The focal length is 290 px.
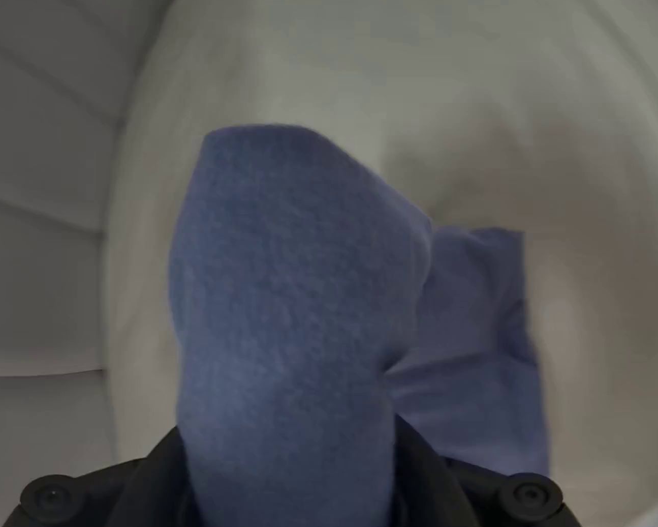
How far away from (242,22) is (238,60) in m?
0.088

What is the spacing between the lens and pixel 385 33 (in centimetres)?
21.8

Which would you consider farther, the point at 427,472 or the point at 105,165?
the point at 105,165

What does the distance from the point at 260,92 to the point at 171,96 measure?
15.0 cm

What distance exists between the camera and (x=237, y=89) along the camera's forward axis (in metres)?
0.256

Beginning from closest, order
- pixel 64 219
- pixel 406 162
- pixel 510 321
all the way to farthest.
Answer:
pixel 510 321, pixel 406 162, pixel 64 219

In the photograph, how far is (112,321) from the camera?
0.875 feet

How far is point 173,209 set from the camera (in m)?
0.253

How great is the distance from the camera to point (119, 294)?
267 mm

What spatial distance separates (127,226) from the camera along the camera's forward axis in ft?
0.901

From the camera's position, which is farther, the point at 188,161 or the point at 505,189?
the point at 188,161

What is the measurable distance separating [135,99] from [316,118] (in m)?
0.301

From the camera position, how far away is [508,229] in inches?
6.62

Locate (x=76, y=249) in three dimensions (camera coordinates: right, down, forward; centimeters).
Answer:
(-28.4, -1.7, 24.3)

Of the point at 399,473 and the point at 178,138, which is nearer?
the point at 399,473

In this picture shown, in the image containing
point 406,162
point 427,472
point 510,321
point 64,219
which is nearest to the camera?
point 427,472

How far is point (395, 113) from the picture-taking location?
0.665ft

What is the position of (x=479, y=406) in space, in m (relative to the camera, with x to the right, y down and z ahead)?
(0.096, 0.087, 0.153)

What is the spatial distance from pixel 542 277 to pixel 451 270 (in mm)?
64

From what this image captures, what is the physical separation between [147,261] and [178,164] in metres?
0.107

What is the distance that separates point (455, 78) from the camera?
19.3 cm

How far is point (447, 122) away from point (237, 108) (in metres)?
0.195

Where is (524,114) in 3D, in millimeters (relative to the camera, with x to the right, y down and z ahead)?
(155, -113, 174)
